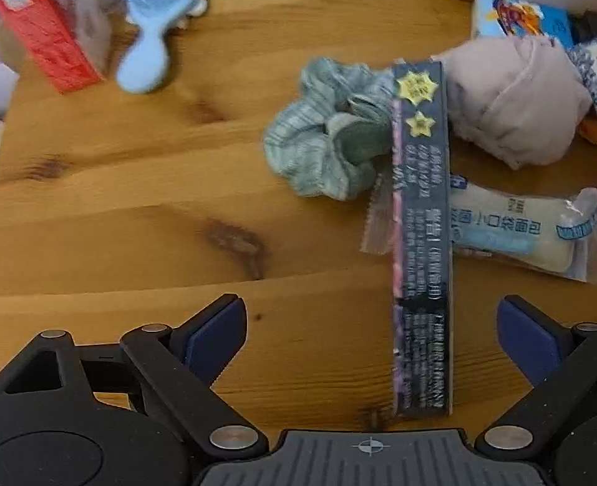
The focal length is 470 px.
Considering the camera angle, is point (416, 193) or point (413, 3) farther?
point (413, 3)

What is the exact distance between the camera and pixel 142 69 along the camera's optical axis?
26.7 centimetres

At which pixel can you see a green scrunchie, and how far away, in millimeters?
(324, 144), 218 millimeters

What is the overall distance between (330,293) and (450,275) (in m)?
0.064

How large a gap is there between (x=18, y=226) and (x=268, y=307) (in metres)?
0.179

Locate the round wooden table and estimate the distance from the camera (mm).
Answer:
(124,188), 265 mm

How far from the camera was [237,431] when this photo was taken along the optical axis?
0.223ft

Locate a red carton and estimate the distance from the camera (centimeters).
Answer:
[40,19], 22.9 centimeters

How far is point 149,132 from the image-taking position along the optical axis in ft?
0.906

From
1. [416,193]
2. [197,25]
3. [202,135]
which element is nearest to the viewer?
[416,193]

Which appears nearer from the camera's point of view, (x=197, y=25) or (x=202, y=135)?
(x=202, y=135)

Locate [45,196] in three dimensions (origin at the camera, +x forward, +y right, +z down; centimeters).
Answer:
(27.3, -16.7, -2.5)

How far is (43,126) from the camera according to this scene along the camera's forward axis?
0.960 ft

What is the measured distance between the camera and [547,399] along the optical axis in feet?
0.222

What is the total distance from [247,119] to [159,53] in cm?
7.5

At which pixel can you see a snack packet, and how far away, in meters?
[523,232], 0.205 meters

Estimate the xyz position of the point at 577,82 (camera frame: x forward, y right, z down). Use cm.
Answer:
(19.0, 13.6, -7.8)

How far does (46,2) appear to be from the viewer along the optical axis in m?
0.219

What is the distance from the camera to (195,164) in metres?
0.264

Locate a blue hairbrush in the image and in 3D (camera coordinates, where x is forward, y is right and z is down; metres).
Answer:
(155,19), at (0.283, -0.103, -0.148)

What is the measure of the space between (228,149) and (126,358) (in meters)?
0.187

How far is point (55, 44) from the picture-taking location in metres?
0.251
